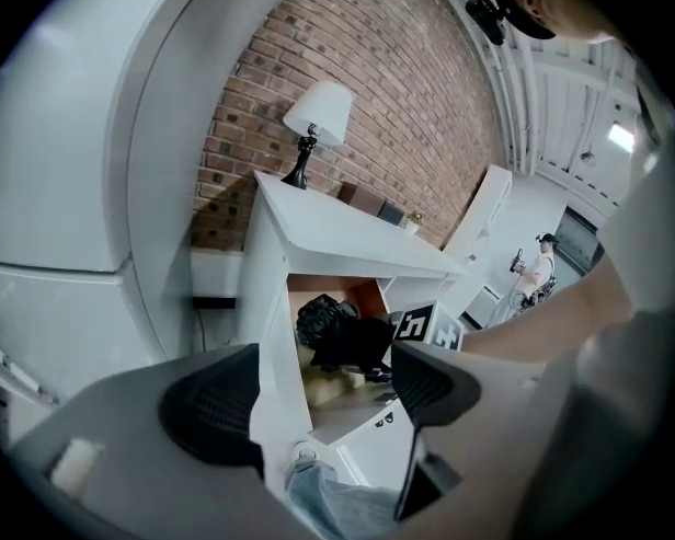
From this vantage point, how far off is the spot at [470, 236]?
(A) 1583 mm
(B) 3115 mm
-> A
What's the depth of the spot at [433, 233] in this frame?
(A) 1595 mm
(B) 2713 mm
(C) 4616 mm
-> A
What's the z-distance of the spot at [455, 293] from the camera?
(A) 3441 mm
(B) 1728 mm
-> B
